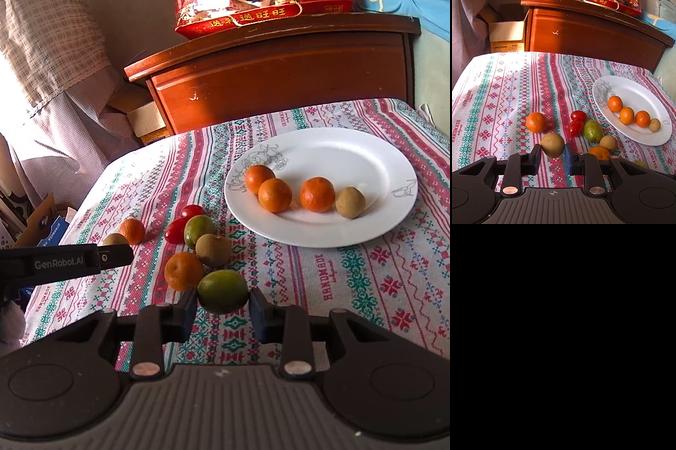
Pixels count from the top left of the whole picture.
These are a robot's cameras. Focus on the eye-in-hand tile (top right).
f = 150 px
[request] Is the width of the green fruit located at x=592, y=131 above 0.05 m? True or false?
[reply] false
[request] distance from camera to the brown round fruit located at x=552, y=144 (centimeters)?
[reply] approx. 13.7 cm
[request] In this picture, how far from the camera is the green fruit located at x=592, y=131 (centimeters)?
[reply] approx. 20.6 cm
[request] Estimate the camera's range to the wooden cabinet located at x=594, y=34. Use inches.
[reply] approx. 13.8 in
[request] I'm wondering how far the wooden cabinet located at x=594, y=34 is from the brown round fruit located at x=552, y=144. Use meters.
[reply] approx. 0.338 m
